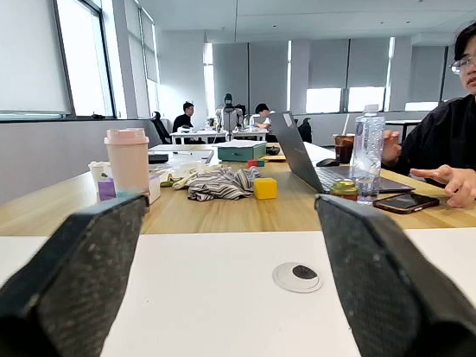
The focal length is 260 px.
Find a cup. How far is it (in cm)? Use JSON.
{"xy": [127, 143], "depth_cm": 50.1}
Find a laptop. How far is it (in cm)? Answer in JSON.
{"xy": [315, 177], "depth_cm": 61.1}
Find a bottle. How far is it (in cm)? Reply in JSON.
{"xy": [365, 160], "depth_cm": 52.0}
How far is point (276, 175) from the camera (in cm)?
79.3
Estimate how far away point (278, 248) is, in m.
0.348
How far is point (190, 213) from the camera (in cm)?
50.8
